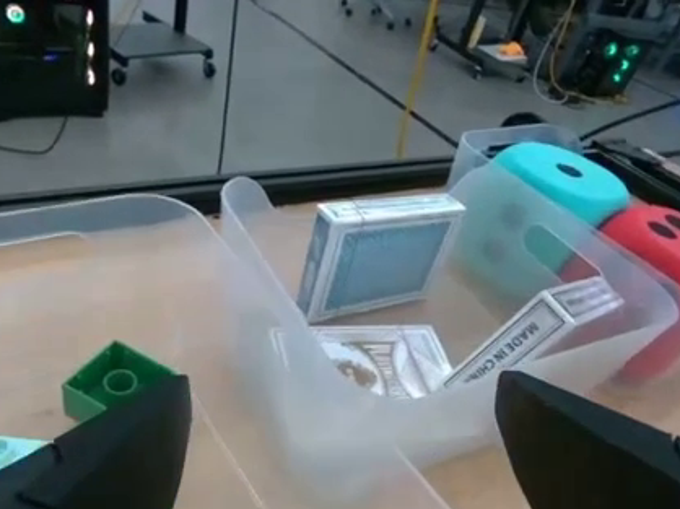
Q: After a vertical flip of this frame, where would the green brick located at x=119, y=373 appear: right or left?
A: Left
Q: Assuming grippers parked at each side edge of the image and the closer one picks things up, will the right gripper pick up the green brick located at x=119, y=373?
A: No
